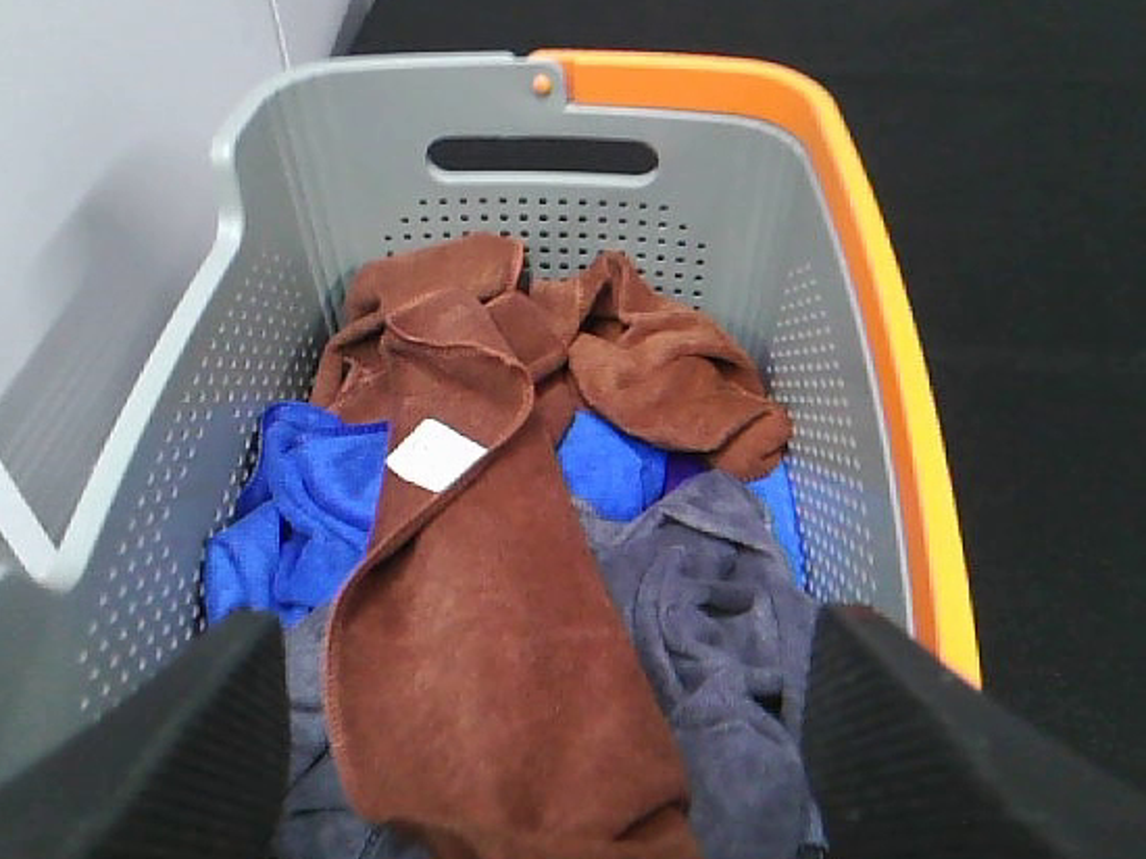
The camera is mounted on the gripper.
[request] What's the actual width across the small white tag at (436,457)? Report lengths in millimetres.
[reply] 28 millimetres
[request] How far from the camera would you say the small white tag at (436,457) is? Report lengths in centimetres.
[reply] 40.8 centimetres
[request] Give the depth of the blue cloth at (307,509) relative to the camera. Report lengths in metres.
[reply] 0.433 metres
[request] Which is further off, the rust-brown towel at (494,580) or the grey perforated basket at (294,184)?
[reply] The grey perforated basket
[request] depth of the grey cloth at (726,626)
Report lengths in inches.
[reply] 15.4 inches
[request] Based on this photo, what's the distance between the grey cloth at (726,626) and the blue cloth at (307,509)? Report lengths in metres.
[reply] 0.179 metres
